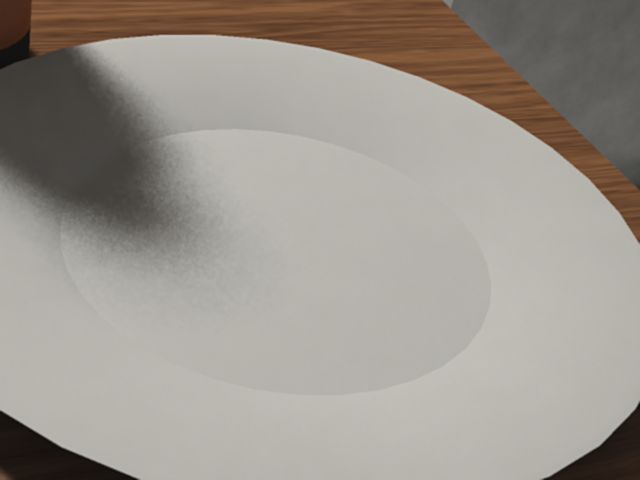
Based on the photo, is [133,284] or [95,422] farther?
[133,284]

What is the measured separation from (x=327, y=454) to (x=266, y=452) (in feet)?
0.05

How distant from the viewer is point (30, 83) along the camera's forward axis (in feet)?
1.28

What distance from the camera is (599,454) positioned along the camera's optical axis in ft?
1.03

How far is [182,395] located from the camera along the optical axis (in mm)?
290

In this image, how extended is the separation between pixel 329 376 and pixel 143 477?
71 millimetres

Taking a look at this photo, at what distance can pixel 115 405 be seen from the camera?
0.28 m

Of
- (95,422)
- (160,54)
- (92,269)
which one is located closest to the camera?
(95,422)

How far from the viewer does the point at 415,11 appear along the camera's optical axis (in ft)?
1.75

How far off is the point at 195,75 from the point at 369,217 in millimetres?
90

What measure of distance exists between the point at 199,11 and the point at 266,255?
0.17 meters

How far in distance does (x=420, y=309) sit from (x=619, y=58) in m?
1.34

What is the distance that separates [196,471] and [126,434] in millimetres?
20

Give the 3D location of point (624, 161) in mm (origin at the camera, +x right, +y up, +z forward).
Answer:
(455, 117, 1732)

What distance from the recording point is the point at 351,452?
11.06 inches

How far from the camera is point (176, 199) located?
36.8cm

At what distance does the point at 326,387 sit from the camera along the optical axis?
31.0 cm

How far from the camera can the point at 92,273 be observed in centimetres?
33.0

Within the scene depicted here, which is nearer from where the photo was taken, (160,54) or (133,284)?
(133,284)

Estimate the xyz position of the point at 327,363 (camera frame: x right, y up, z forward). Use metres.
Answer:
(0.002, -0.034, 0.317)

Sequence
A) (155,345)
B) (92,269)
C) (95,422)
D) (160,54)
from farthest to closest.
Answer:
(160,54) → (92,269) → (155,345) → (95,422)

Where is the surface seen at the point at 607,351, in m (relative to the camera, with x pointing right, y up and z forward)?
(0.082, -0.032, 0.329)

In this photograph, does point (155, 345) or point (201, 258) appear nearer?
point (155, 345)
